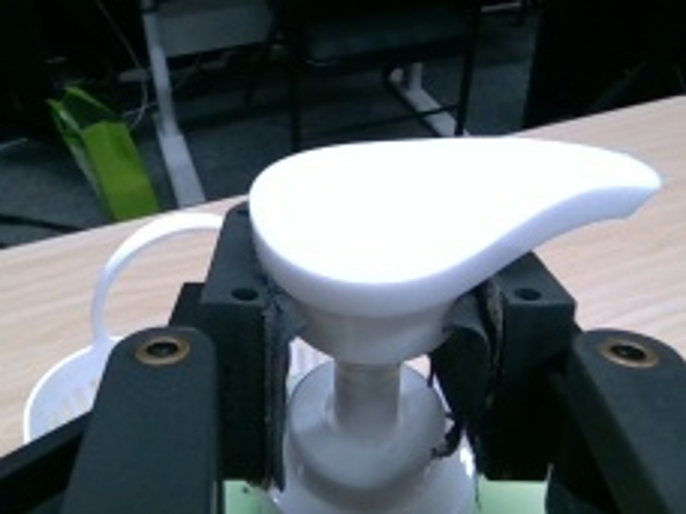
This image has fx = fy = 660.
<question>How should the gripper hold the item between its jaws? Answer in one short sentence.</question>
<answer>Grip it firmly but gently around the neck, and avoid pressing down on the pump head.</answer>
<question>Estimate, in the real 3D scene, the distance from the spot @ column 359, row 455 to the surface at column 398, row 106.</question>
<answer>1835 mm</answer>
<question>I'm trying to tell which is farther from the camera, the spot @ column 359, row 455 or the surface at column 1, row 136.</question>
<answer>the surface at column 1, row 136</answer>
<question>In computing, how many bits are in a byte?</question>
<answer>Eight bits</answer>
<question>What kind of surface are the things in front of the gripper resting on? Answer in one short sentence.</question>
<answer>They are on a light wood-grain table.</answer>
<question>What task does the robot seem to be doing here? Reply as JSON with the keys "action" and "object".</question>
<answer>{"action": "gripping", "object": "white pump dispenser top"}</answer>
